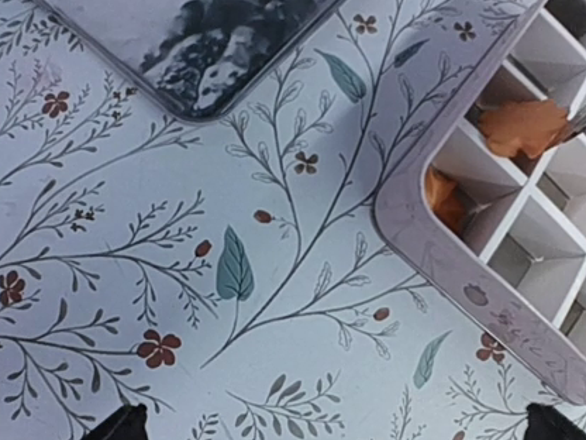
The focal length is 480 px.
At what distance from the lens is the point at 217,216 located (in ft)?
0.711

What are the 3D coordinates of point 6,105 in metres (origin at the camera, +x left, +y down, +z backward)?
(0.146, -0.055, -0.209)

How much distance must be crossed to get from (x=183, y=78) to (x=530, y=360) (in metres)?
0.222

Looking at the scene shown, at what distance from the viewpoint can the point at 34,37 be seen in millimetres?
216

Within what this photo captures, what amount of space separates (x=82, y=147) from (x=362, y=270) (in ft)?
0.475

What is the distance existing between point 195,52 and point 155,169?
0.061 meters

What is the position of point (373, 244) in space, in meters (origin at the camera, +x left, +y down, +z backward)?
(-0.038, 0.012, -0.225)

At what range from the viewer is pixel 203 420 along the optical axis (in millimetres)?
202

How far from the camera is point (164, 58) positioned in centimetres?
22.2

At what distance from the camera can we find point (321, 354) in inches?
8.42

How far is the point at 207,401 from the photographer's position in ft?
0.667

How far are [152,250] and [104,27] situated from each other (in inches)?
4.57

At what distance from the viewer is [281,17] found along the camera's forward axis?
23.4cm

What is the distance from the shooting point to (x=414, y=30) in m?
0.248

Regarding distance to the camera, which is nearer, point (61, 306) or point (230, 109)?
point (61, 306)

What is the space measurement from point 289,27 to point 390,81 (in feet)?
0.197

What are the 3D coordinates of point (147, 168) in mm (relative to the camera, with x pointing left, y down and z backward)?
(68, -23, -215)

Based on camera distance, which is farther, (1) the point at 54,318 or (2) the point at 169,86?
(2) the point at 169,86

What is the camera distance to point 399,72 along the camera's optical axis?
24.2 centimetres

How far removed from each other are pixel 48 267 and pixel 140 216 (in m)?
0.050

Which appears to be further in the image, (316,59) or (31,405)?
(316,59)
